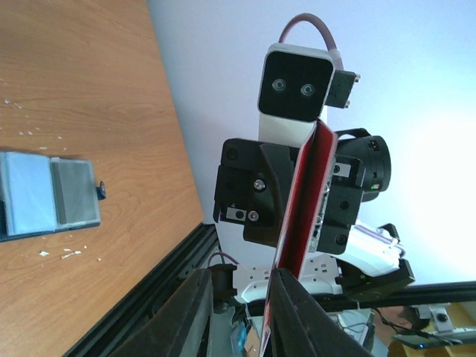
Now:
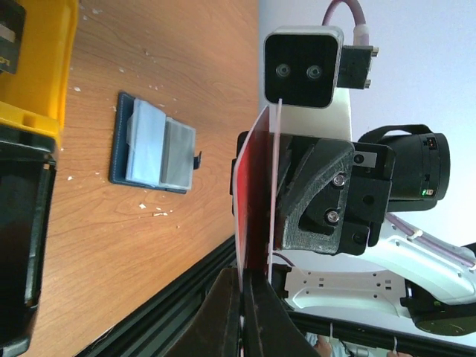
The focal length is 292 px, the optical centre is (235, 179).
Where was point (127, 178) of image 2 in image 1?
[10, 234]
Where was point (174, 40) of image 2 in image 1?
[42, 79]
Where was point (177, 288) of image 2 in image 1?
[114, 318]
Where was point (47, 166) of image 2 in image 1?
out of view
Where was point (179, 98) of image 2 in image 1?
[66, 134]
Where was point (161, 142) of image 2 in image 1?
[49, 185]
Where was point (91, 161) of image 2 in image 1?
out of view
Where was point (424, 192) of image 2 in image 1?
moved
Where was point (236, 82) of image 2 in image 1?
[140, 98]
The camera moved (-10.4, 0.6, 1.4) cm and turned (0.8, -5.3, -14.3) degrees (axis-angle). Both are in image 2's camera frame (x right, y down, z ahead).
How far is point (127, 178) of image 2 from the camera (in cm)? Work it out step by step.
Match in image 1: (10, 234)
Lens distortion: small
Without the rotation = (10, 234) rotated by (-0.8, 5.3, 14.3) degrees = (43, 184)
Disparity in x = 43 - 127 = -84 px
Pixels from centre = 43 - 235 = -192 px
Depth = (focal length * move right - pixels from centre * move ahead) / disparity = (292 * (-10.4) - (-192) * 1.4) / (-84) = (-3036.8 - (-268.8)) / (-84) = -2768 / (-84) = 33.0 cm
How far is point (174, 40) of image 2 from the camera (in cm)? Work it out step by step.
Match in image 1: (42, 79)
Lens distortion: small
Without the rotation = (42, 79) rotated by (-0.8, 5.3, 14.3) degrees = (107, 50)
Disparity in x = 107 - 174 = -67 px
Pixels from centre = 107 - 235 = -128 px
Depth = (focal length * move right - pixels from centre * move ahead) / disparity = (292 * (-10.4) - (-128) * 1.4) / (-67) = (-3036.8 - (-179.2)) / (-67) = -2857.6 / (-67) = 42.7 cm
